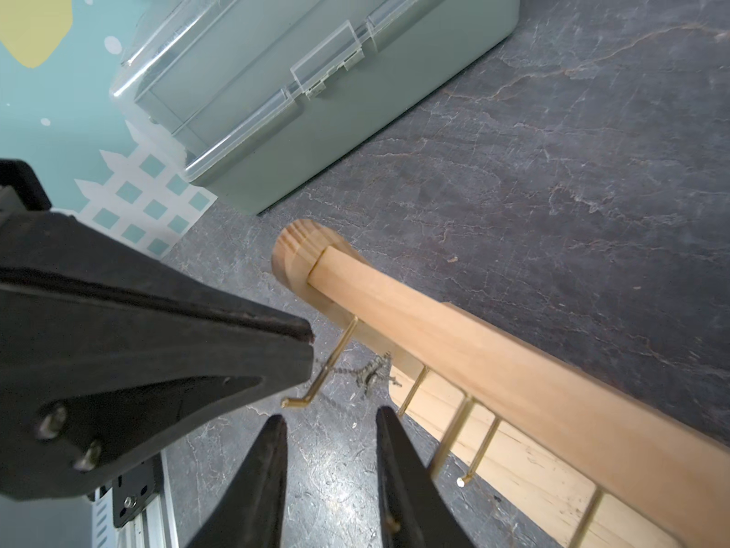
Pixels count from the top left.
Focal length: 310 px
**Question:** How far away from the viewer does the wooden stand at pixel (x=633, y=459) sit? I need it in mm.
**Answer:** About 58 mm from the camera.

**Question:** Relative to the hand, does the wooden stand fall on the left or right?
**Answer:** It's right for the wooden stand.

